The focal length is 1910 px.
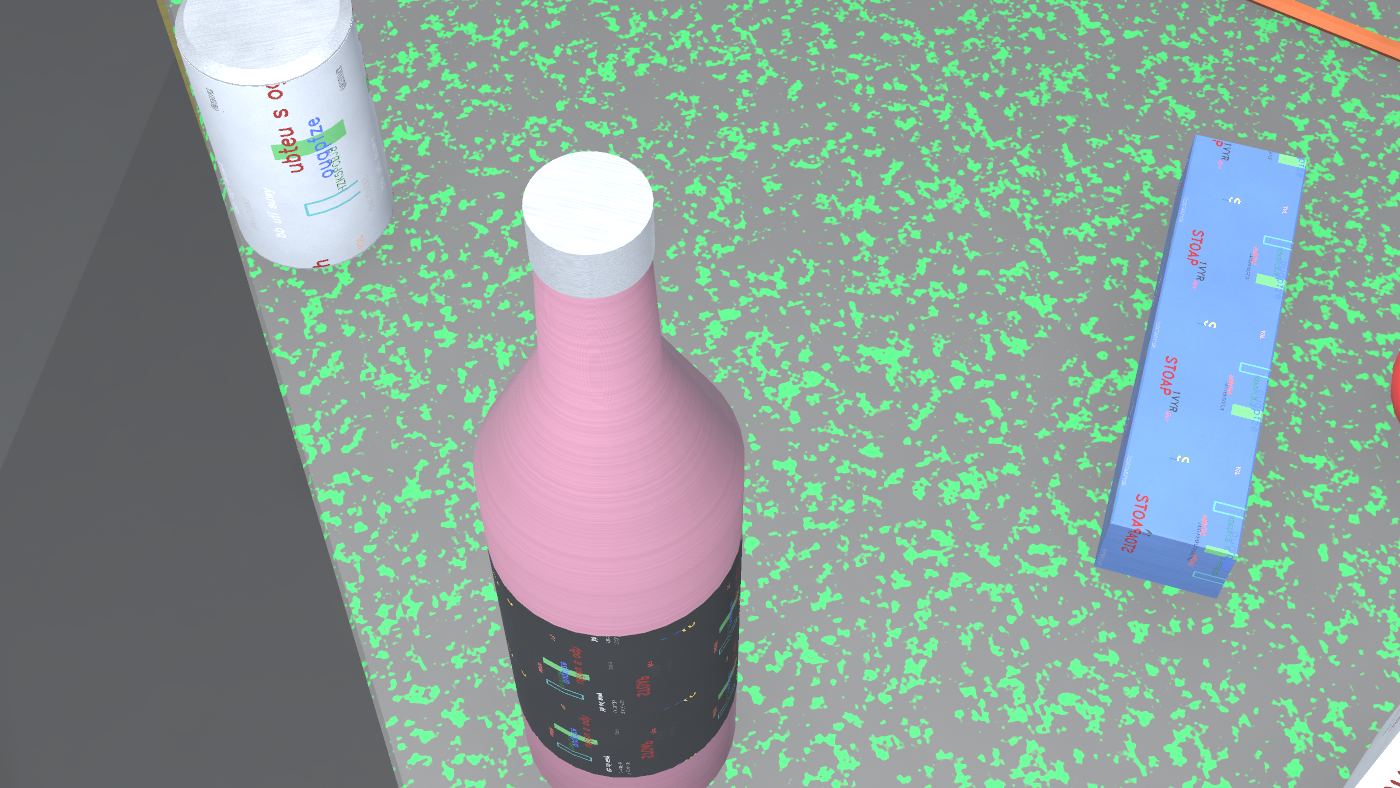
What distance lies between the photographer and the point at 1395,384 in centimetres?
73.0

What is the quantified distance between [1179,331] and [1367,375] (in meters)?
0.091

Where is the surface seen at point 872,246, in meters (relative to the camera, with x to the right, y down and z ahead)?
(0.073, -0.062, 0.804)

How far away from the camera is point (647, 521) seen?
1.655 feet

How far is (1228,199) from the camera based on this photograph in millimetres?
771

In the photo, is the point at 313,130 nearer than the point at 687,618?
No

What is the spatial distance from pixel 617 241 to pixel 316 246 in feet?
1.239

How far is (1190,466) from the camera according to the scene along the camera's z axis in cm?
70.5

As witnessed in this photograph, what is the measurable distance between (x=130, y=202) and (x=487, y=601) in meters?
1.251

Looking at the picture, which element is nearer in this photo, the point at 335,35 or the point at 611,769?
the point at 611,769

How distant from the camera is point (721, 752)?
66.7 cm

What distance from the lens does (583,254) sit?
428mm

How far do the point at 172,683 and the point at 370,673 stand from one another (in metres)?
0.940

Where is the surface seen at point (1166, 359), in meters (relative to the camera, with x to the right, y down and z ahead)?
(0.178, -0.013, 0.730)

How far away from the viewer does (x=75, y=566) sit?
64.29 inches

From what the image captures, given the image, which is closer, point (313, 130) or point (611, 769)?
point (611, 769)

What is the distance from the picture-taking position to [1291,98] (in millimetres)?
847

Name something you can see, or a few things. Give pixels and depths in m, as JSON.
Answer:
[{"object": "bottle", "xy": [612, 504], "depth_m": 0.499}]
